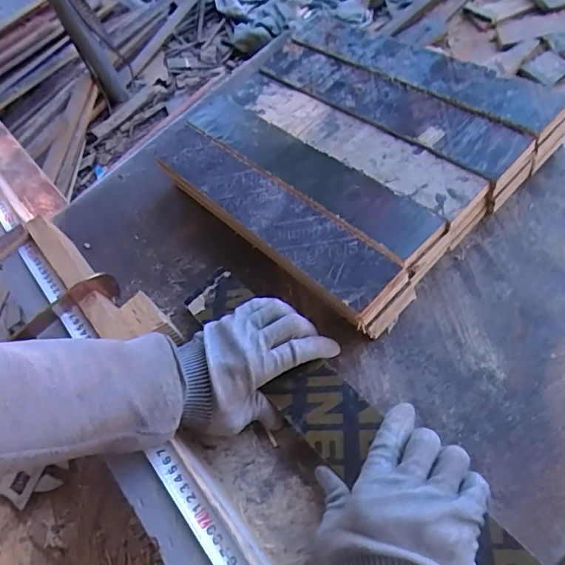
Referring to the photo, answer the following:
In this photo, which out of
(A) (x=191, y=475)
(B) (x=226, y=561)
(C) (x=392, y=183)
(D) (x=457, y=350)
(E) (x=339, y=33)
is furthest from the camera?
(E) (x=339, y=33)

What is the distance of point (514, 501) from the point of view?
38.2 cm

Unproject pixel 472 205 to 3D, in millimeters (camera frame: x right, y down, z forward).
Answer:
(186, -75, 476)

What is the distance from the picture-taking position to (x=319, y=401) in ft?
1.45

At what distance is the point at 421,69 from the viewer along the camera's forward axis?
0.57 meters

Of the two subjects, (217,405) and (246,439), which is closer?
(217,405)

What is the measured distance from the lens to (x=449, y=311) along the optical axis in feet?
1.55

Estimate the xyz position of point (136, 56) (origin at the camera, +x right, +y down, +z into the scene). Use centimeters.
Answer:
(-58.1, -89.8, 193.6)

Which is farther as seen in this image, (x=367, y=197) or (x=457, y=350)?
(x=367, y=197)

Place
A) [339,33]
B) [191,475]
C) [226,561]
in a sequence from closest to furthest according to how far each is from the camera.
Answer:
[226,561], [191,475], [339,33]

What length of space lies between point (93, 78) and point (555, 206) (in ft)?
5.79

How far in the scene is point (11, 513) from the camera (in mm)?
581

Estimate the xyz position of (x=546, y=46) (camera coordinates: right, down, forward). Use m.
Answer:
(0.383, -0.343, 0.707)

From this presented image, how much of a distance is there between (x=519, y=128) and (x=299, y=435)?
1.223 ft

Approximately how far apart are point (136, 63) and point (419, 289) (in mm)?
1829

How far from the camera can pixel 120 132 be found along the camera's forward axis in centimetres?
181.0

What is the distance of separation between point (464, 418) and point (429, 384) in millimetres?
42

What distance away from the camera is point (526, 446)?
399 mm

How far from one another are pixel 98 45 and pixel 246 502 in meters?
1.78

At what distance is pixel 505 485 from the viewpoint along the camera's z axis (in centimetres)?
38.9

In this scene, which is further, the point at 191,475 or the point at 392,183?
the point at 392,183

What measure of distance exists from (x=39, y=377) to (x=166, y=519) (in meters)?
0.15

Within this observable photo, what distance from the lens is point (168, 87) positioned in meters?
1.91
